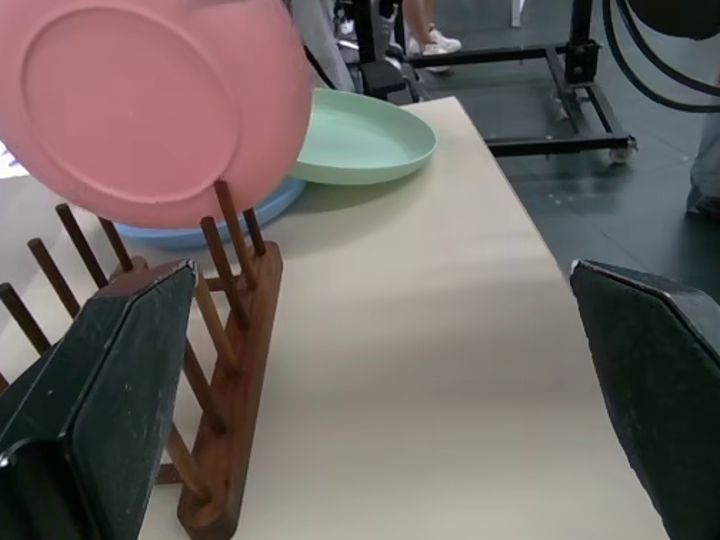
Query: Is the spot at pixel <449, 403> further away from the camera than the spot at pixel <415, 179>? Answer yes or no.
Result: No.
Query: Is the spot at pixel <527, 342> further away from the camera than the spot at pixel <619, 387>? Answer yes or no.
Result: Yes.
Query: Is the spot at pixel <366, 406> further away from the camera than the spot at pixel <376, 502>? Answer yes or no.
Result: Yes.
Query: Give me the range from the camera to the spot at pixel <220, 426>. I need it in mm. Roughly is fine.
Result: 282
